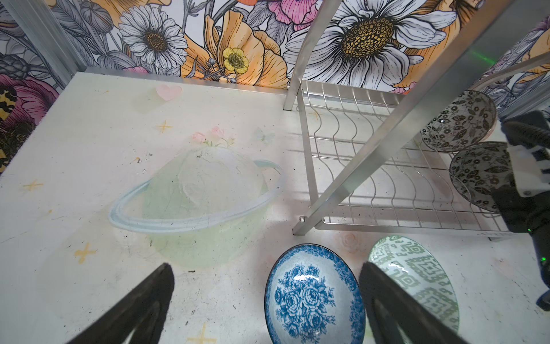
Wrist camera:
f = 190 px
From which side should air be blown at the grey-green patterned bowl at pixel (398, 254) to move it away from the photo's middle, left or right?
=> Left
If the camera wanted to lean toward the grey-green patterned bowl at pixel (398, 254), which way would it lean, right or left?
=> Right
